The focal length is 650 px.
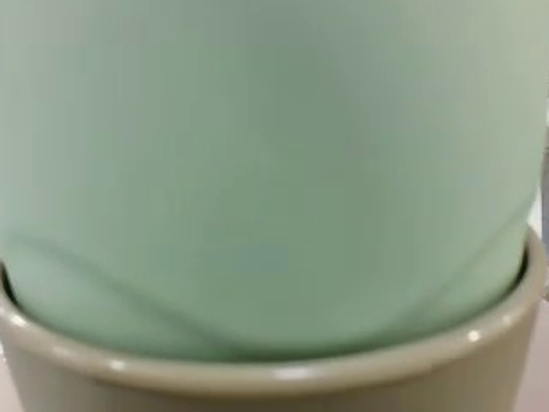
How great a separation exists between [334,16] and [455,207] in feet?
0.077

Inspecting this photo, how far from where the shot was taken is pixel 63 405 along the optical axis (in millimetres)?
68

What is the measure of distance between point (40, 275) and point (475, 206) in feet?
0.158

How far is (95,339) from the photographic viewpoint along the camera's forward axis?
0.222 ft

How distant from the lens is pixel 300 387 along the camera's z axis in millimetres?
60

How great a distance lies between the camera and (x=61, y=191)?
0.062 metres

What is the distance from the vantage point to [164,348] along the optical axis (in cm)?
6.5

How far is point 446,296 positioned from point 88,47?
45 millimetres

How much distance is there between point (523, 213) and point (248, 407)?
0.040 metres

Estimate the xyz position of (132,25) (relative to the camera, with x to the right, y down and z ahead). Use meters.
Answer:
(-0.012, -0.016, 0.054)

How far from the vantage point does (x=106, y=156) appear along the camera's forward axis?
0.059m

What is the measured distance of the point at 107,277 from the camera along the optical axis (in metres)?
0.064

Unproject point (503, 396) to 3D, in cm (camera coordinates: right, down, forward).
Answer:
(2.9, 2.3, 7.4)

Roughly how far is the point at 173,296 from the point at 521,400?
1.464 feet

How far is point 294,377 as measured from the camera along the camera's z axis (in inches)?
2.38

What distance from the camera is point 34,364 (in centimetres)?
6.8

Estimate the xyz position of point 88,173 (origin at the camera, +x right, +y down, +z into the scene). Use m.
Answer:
(-0.018, -0.003, 0.060)
